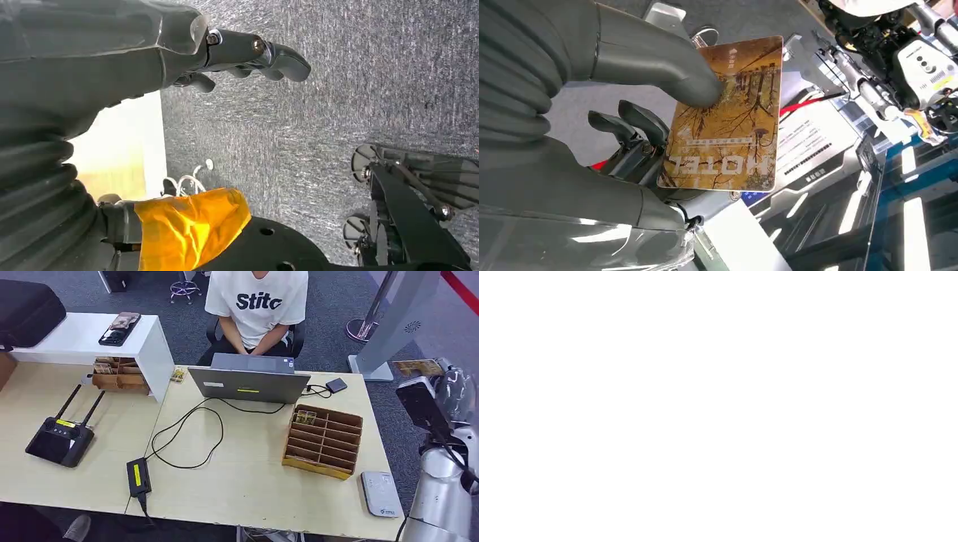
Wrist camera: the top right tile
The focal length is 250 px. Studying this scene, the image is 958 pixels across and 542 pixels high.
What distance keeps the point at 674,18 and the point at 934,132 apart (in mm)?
1884

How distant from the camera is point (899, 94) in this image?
1.63 meters

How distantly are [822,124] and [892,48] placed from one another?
6063mm

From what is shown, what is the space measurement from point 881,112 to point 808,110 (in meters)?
6.12

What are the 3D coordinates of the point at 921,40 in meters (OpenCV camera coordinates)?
(1.271, -0.613, 1.516)

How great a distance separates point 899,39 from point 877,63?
0.686 feet

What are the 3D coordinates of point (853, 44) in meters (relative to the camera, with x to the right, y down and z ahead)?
(0.982, -0.679, 1.762)

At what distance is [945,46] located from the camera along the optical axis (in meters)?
1.61

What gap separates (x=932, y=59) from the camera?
1.47 metres

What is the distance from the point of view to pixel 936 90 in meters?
1.49

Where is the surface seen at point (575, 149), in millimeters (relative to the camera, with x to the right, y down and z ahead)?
(-1374, 113, 2335)

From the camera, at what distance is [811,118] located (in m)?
7.46

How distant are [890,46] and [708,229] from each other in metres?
2.74

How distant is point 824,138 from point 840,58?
6119 millimetres

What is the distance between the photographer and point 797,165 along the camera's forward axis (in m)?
7.64

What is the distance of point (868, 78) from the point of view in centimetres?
167.1

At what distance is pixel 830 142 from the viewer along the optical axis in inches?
286.97

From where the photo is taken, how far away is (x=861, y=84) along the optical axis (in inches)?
65.93
